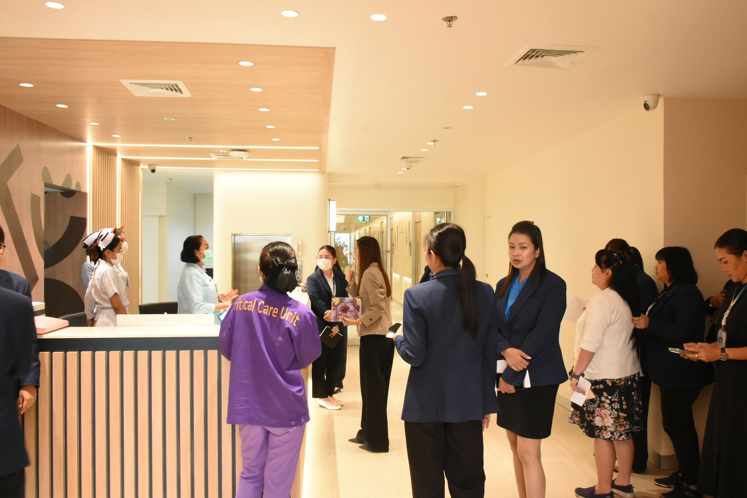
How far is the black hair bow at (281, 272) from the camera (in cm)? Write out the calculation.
Endpoints: (279, 257), (279, 292)
Physical size ≈ 16.2 cm
Apparent size = 292 - 257 = 35 px
Focal length ≈ 620 px
Depth = focal length * physical size / apparent size = 620 * 16.2 / 35 = 287.0 cm
